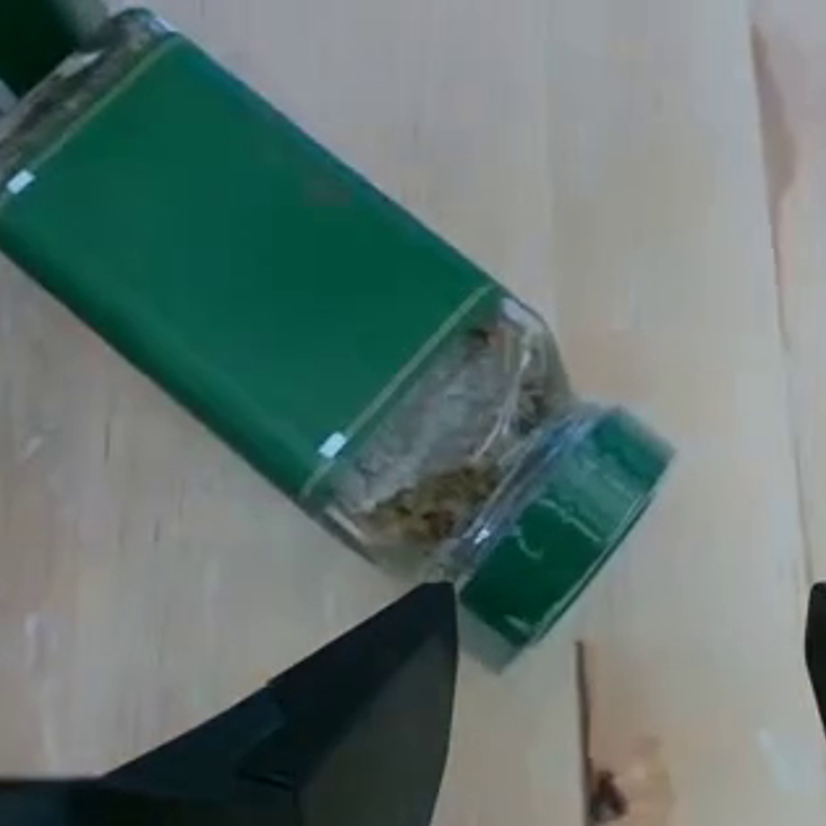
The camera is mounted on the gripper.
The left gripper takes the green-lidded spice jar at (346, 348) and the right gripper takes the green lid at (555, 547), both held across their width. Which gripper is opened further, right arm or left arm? left arm
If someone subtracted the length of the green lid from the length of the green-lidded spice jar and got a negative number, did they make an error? yes
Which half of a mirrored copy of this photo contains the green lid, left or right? left
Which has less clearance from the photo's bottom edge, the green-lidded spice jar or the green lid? the green lid
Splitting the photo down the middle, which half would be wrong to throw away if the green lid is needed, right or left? right
